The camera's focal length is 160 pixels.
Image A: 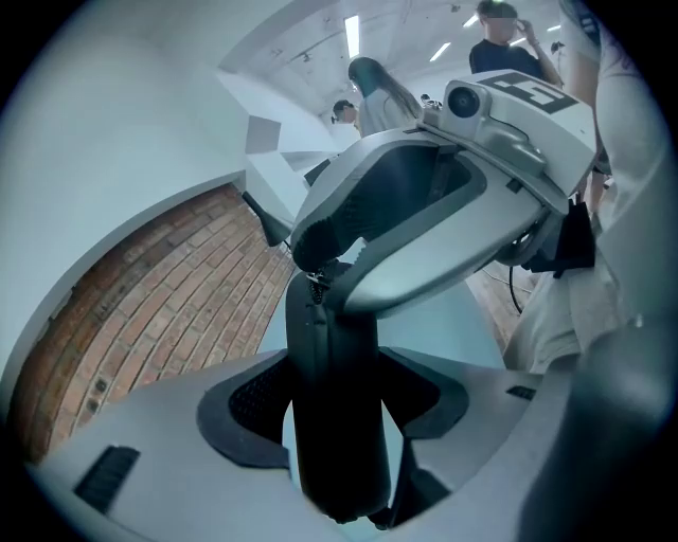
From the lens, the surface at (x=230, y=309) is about 0.580 metres away.
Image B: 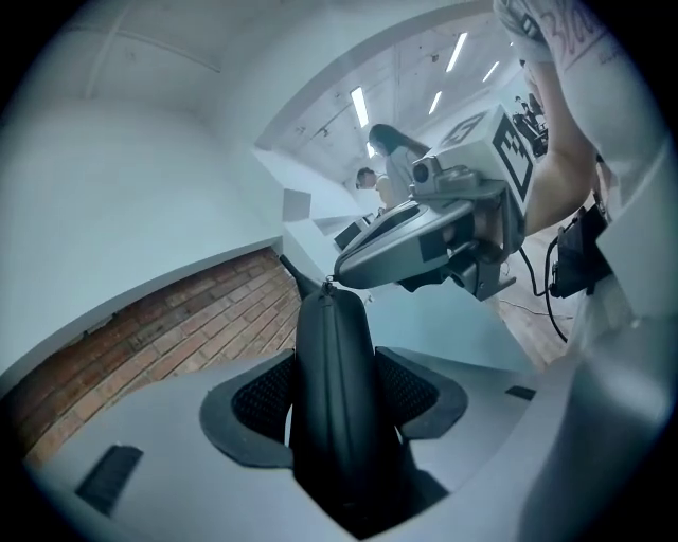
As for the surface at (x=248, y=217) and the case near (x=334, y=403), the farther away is the surface at (x=248, y=217).
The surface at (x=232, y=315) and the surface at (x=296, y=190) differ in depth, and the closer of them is the surface at (x=232, y=315).
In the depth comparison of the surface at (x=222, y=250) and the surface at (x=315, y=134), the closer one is the surface at (x=222, y=250).
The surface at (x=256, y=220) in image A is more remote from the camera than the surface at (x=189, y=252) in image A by 0.387 metres.
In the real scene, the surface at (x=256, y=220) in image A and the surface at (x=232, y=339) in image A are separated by 0.672 metres, point to point.
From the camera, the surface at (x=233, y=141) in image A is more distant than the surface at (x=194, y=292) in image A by 0.160 metres.
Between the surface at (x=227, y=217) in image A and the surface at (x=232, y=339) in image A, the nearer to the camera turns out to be the surface at (x=232, y=339) in image A.
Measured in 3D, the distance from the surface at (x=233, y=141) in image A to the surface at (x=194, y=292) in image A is 0.801 metres.
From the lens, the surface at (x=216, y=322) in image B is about 0.531 metres away.
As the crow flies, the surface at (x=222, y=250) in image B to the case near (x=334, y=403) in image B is 0.729 metres.
